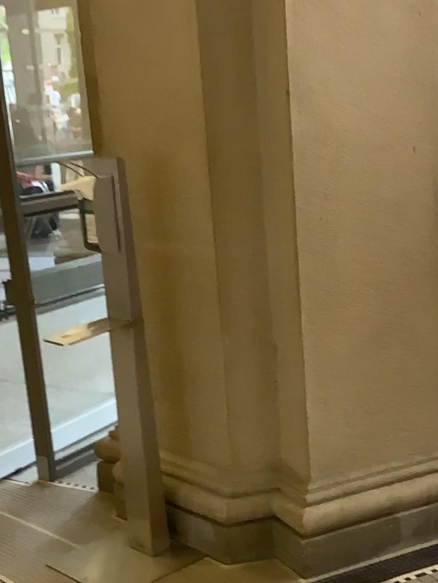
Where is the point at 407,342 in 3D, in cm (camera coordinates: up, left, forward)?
(-17, -63, 330)

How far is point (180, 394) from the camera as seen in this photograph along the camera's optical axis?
3.41 m

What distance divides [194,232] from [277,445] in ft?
2.43

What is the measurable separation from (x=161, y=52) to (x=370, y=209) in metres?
0.81

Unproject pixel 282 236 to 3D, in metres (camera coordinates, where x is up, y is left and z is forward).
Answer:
(0.17, -0.19, 3.03)

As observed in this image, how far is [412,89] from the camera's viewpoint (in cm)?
313

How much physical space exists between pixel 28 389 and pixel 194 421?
0.99 m

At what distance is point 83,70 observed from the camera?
3455mm

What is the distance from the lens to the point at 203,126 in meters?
3.09

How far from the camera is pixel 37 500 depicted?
392cm

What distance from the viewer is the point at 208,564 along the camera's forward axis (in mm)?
3224

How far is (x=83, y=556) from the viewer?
337cm

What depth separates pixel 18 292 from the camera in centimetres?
407

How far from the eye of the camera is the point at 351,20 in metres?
2.95

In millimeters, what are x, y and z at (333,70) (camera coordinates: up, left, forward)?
(643, -334, 2932)
